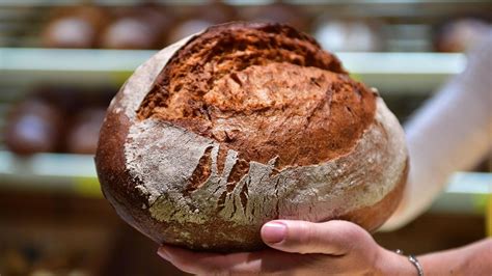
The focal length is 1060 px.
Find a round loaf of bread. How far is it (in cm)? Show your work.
Pixel: (248, 141)
Endpoints: (99, 144), (401, 138)
Apparent span = sqrt((401 - 99)^2 + (144 - 138)^2) = 302 px
Real span ≈ 22.0 cm
Distance from the camera = focal length * real span / apparent span = 1060 * 22.0 / 302 = 77.2 cm
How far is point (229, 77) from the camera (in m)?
0.807
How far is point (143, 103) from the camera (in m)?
0.786
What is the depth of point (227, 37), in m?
0.827
